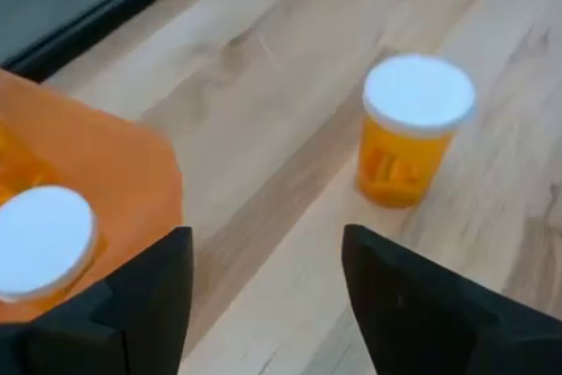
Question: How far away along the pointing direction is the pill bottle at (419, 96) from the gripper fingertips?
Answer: Approximately 3 in.

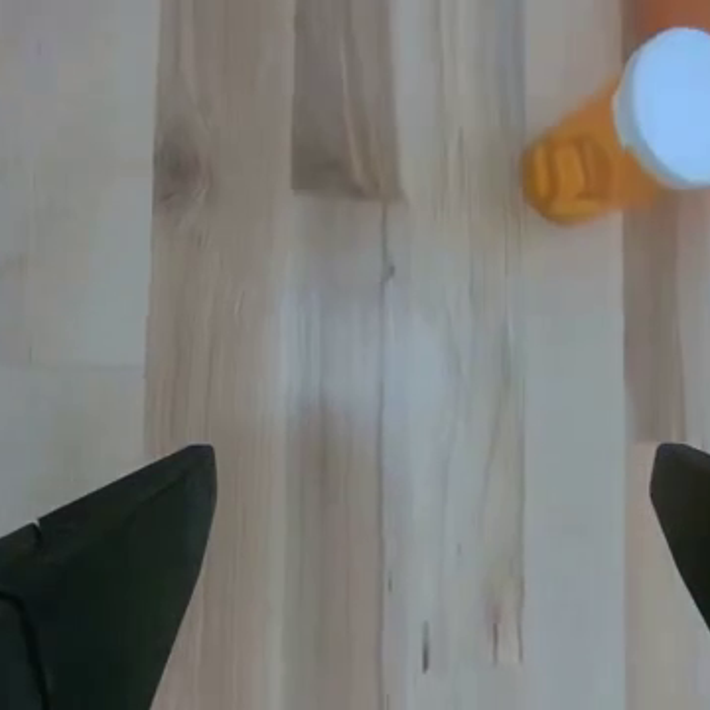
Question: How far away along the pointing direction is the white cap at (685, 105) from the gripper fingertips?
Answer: Approximately 4 in.

